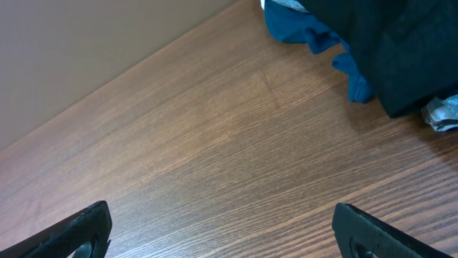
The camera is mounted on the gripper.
Operator: Give the two-axis move, ignoring depth, that centers the gripper on the black garment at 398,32. Round it.
Robot: Right 14 centimetres; up 6 centimetres.
Operator: Is the fabric at 439,112 to your left, gripper-wise?
Robot: No.
Operator: What's the approach distance from the fingertips to the black garment? Round it.
Robot: 14 centimetres.
Operator: How far ahead along the tool axis is the fabric at 439,112 from the TCP? Round it.
Robot: 10 centimetres.
